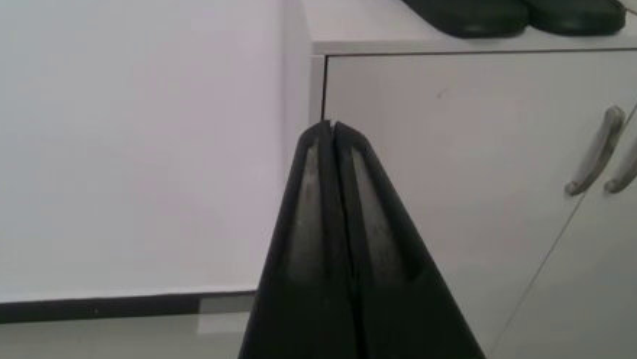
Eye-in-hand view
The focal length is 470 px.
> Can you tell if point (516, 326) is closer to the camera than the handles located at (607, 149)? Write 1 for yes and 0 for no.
0
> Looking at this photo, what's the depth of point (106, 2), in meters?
0.59 m
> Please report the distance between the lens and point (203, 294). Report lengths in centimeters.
102 cm
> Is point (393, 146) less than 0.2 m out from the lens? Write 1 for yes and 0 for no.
0
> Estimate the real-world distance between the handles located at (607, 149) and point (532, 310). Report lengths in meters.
0.29 m
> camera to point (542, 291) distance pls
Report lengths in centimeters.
62 cm
